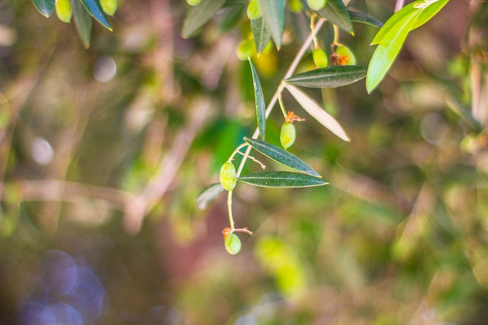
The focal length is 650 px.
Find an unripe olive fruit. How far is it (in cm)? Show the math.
Position in the image: (227, 176)
Edges: (227, 161), (228, 190)
Apparent size = sqrt((228 - 227)^2 + (190 - 161)^2) = 29 px
Physical size: about 1.5 cm
Depth = focal length * physical size / apparent size = 650 * 1.5 / 29 = 33.6 cm
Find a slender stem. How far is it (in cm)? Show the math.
Position in the image: (282, 87)
Edges: (237, 176), (321, 19)
Apparent size = sqrt((321 - 237)^2 + (176 - 19)^2) = 178 px
Physical size: about 10.3 cm
Depth = focal length * physical size / apparent size = 650 * 10.3 / 178 = 37.6 cm
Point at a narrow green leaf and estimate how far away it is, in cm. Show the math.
Position in the image: (281, 179)
Edges: (238, 179), (326, 182)
Apparent size = sqrt((326 - 238)^2 + (182 - 179)^2) = 88 px
Physical size: about 4.9 cm
Depth = focal length * physical size / apparent size = 650 * 4.9 / 88 = 36.2 cm
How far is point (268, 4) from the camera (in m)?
0.337
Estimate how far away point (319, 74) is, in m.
0.366
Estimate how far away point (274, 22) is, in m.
0.338
